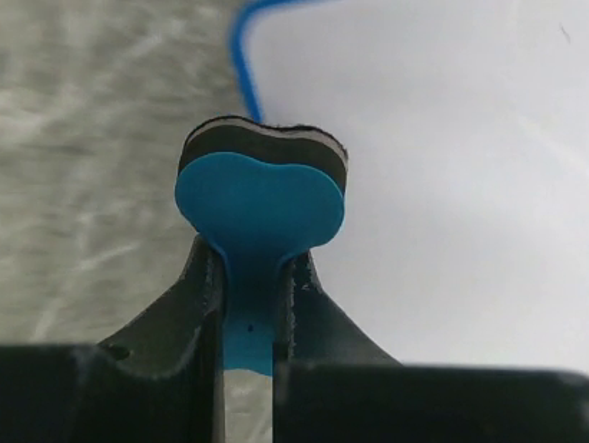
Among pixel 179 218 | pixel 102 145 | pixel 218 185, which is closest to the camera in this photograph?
pixel 218 185

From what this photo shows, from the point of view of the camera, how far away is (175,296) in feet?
0.345

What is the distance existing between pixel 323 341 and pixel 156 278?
0.613ft

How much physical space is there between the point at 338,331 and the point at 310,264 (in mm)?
33

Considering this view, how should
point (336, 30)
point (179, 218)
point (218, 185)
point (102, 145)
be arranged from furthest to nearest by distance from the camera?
point (179, 218)
point (102, 145)
point (336, 30)
point (218, 185)

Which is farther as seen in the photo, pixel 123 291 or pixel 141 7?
pixel 123 291

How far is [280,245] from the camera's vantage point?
0.122 meters

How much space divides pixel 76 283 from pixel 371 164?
0.451 ft

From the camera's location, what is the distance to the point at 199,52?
0.767 feet

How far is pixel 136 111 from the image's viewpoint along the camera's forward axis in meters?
0.231

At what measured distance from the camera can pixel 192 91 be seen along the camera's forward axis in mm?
238

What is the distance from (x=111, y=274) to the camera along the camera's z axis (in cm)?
25.0

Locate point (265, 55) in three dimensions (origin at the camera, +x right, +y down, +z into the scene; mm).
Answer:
(-11, -65, 214)

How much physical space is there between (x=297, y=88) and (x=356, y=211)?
0.194 ft

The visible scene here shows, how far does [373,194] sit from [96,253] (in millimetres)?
122

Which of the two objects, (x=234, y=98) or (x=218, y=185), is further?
(x=234, y=98)

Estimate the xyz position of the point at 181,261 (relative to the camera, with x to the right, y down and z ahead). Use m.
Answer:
(-0.053, 0.018, 0.263)

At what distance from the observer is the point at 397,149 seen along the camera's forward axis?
0.746ft

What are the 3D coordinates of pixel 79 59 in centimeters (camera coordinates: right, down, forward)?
(-8.5, -6.4, 21.5)

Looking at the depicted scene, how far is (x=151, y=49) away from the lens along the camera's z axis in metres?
0.225

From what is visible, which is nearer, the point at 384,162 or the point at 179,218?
the point at 384,162

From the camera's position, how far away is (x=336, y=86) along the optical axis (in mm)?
217
